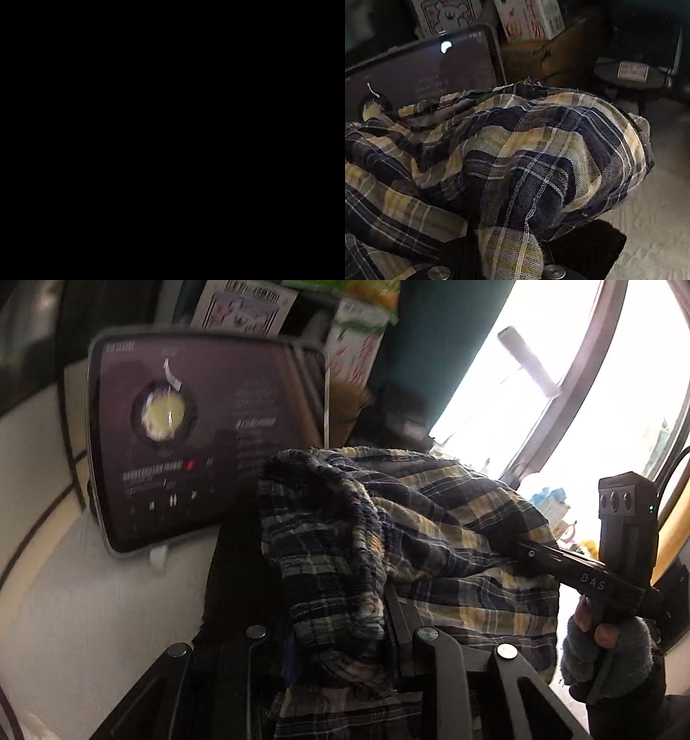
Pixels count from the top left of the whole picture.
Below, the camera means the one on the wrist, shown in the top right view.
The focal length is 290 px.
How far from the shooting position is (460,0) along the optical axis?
381 millimetres

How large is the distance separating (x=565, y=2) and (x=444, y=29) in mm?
204

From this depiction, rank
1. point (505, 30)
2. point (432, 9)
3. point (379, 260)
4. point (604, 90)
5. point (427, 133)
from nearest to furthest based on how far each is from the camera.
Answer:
point (379, 260) < point (427, 133) < point (604, 90) < point (505, 30) < point (432, 9)

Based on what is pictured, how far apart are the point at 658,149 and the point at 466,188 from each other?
0.939 ft

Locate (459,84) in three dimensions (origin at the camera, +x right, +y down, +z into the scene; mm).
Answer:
(-67, -64, 326)

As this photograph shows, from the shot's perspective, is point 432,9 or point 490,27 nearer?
point 490,27

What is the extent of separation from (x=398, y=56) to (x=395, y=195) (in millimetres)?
247

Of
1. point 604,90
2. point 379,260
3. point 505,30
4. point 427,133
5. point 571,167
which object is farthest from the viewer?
point 505,30

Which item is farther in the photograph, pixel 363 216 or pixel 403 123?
pixel 403 123

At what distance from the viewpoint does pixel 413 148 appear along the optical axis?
158mm

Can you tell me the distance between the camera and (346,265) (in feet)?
0.395

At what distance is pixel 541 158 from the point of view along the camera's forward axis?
0.100 meters

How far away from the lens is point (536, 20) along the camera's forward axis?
11.83 inches

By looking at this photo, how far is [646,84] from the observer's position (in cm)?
26.2

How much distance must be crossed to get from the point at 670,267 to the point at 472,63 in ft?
0.979

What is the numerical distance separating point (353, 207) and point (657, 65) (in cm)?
30.0

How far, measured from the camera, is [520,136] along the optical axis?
0.366ft

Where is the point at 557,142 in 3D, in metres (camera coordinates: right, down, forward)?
(0.015, 0.001, 0.104)

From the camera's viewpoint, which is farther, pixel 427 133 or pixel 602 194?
pixel 427 133

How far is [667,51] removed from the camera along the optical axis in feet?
0.901

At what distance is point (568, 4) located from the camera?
31.6cm

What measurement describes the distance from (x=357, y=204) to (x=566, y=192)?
0.383 feet

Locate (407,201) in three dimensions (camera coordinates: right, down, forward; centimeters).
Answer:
(-5.4, 3.1, 13.3)
